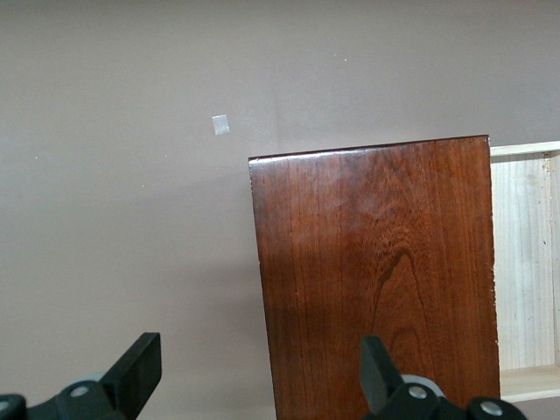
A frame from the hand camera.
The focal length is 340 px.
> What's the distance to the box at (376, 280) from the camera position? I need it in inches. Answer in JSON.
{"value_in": 14.5}
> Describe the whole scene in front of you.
A glossy reddish-brown wooden panel stands out against a plain grey surface, with part of a pale wooden box-like frame visible to its right. A small piece of light-coloured tape or sticker is on the grey surface to the upper left of the panel. My two black gripper fingers reach in from the bottom edge.
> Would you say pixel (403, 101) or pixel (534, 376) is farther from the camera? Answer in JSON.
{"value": "pixel (403, 101)"}
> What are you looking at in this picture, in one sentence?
I see a dark, shiny wooden panel next to a pale wooden box-like frame on a grey background, with my black gripper fingers at the bottom.
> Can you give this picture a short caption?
Gripper near a dark wooden panel
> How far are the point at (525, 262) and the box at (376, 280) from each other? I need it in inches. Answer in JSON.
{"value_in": 10.0}
